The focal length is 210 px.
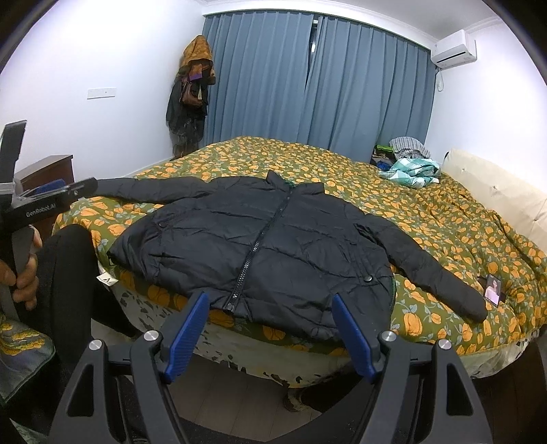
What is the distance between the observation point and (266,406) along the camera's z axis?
1.720 ft

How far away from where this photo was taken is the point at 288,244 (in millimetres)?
380

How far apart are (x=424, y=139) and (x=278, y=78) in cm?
209.2

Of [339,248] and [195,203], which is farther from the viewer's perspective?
[195,203]

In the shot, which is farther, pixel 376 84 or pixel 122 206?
pixel 376 84

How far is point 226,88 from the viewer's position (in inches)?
90.30

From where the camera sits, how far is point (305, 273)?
32.6 centimetres

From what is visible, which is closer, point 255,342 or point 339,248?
point 255,342

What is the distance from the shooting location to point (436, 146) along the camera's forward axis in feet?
5.72

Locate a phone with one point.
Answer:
(494, 289)

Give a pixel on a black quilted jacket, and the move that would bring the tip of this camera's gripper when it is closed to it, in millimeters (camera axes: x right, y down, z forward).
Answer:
[267,238], offset (-4, -30, 255)

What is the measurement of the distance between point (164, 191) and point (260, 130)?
7.581ft

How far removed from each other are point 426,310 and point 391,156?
2.47 meters

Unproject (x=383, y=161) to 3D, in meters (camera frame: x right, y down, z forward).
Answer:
(1.405, -0.910, 2.170)

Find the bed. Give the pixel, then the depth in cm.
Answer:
(444,221), 80.5 cm

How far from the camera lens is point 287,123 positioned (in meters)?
2.39

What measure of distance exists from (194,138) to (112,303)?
2572 mm

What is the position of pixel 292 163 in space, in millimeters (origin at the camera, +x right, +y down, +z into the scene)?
(138, -415, 1155)

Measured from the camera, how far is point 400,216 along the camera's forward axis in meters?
0.80

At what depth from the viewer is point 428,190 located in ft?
3.77
